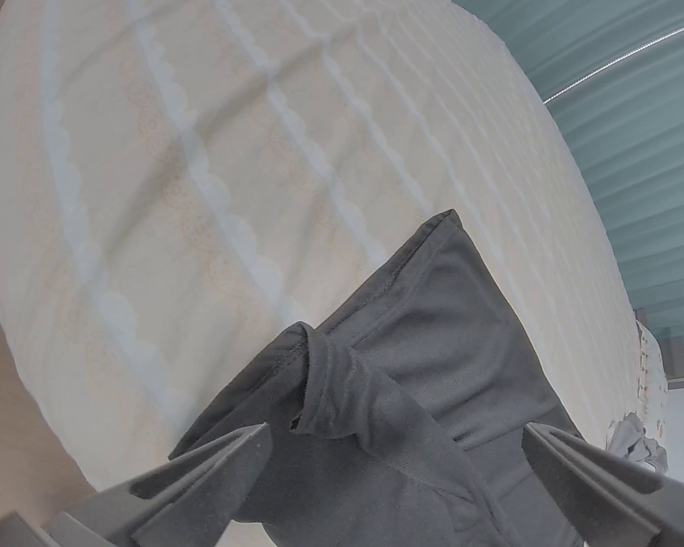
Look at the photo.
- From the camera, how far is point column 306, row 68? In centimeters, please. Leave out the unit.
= 21.7
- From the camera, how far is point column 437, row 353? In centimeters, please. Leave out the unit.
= 19.0
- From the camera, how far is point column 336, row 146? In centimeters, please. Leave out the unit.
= 20.9
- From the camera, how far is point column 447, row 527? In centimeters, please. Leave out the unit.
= 14.5
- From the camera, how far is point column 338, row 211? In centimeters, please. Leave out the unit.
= 19.3
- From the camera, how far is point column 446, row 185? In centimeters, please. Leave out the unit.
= 26.5
